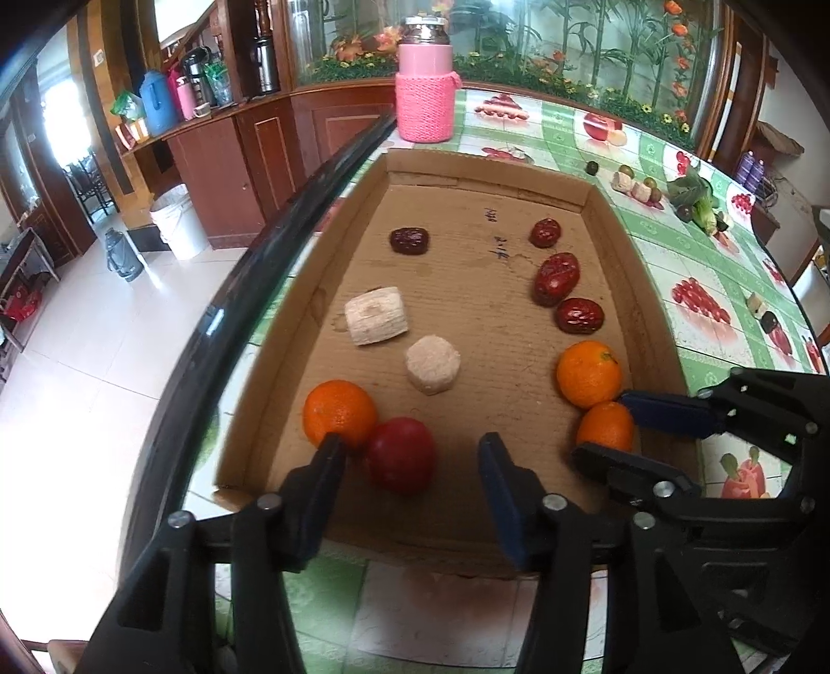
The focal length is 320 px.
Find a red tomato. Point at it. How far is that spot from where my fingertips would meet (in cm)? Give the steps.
Where the fingertips would meet: at (409, 440), depth ≈ 13.1 cm
Red tomato: at (402, 457), depth ≈ 11.6 cm
Ahead = object depth − fingertip depth = 11.6 − 13.1 = -1.5 cm
Right of the fingertips ≈ -0.3 cm
Down from the fingertips ≈ 0.3 cm
Straight-line distance = √(ahead² + right² + down²) = √((-1.5)² + (-0.3)² + 0.3²) = 1.6 cm
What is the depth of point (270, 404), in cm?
13.6
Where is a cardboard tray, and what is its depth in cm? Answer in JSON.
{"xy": [465, 291], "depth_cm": 19.3}
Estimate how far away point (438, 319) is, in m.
0.18
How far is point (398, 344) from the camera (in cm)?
17.2
